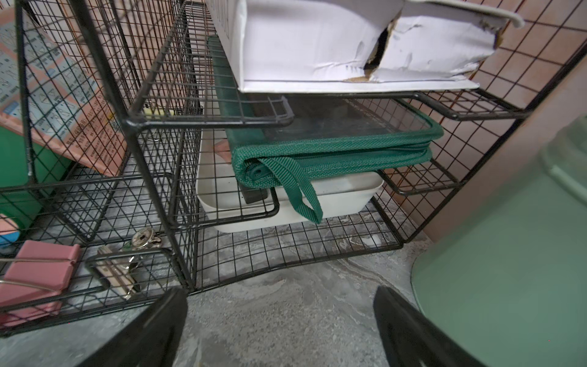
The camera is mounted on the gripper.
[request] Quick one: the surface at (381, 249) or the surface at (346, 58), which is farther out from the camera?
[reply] The surface at (381, 249)
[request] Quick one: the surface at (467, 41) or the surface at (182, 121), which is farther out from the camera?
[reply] The surface at (467, 41)
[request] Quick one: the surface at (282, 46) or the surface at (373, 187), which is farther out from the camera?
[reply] The surface at (373, 187)
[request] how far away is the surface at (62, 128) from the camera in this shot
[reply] 21.0 cm
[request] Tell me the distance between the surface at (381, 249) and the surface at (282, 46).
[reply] 20.5 cm
